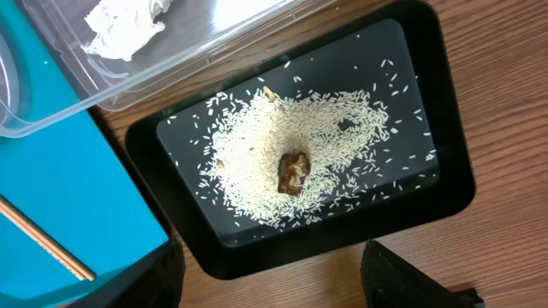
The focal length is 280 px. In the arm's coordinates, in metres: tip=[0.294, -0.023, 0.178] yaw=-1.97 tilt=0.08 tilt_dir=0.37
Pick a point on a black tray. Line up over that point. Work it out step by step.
Black tray: at (235, 251)
Spot straight below the gripper: (283, 120)
Error right in the image ≈ -0.054 m
Error up in the image ≈ -0.156 m
Image right, in the arm's axes = (cos(yaw), sin(yaw)) = (cos(-1.97), sin(-1.97)) = (-0.389, -0.921)
Image up, in the arm's axes = (-sin(yaw), cos(yaw)) = (0.921, -0.389)
Move = error right × image right + error up × image up = -0.054 × (-0.389, -0.921) + (-0.156) × (0.921, -0.389) = (-0.123, 0.110) m
Goal = tip + move = (0.294, -0.023) + (-0.123, 0.110) = (0.171, 0.087) m
Distance to move = √((-0.123)² + 0.110²) = 0.165 m
Lined up to begin with (within 0.02 m)? 0.165 ≥ 0.02, so no
